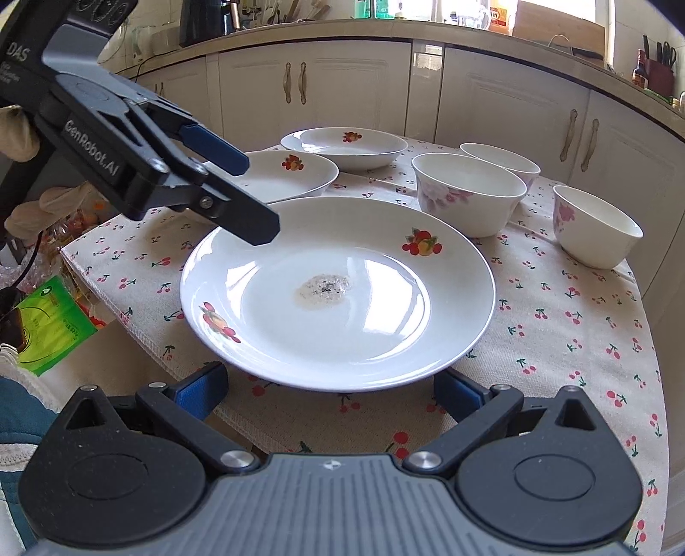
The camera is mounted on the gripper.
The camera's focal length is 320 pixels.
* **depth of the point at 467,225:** 25 cm
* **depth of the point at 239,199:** 12 cm
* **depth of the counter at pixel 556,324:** 18 cm
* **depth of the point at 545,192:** 40 cm
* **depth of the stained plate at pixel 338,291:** 20 cm
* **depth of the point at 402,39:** 62 cm
